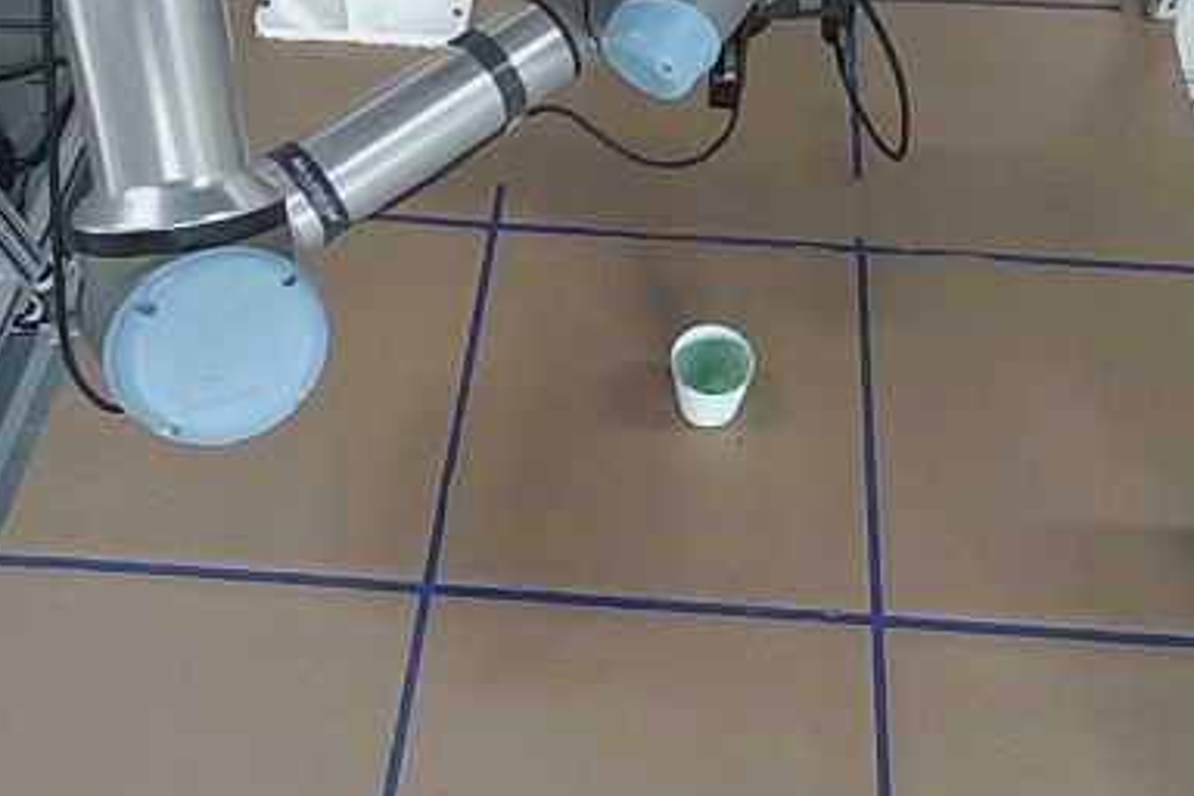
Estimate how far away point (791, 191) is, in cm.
128.7
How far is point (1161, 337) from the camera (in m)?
1.174
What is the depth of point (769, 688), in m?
0.975
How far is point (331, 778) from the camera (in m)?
0.935
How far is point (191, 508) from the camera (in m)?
1.066
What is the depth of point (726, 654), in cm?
99.0
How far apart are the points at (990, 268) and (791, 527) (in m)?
0.373
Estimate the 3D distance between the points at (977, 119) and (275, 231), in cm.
93.7
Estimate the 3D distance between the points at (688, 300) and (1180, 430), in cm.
49.7
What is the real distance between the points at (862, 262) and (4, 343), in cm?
156.9
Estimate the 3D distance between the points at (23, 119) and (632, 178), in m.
1.613
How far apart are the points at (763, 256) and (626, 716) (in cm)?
49.4
